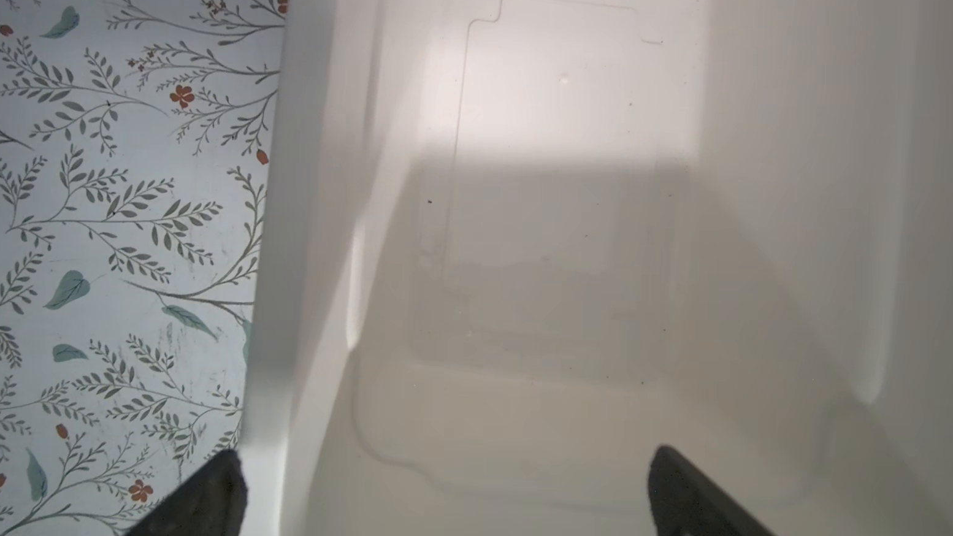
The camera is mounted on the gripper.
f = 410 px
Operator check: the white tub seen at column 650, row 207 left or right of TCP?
right
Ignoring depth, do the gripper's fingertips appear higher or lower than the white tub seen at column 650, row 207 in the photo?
lower
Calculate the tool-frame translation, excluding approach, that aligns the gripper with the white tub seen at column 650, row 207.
right by 14.4 cm, down by 2.3 cm
